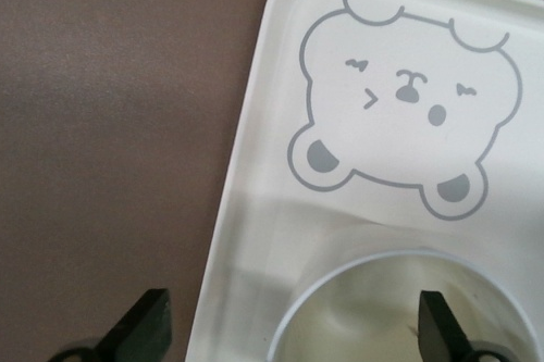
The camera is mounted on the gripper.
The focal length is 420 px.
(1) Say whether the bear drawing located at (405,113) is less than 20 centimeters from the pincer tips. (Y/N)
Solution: Y.
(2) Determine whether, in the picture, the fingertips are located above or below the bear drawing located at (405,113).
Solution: Below.
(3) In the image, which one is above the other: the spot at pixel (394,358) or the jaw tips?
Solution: The jaw tips.
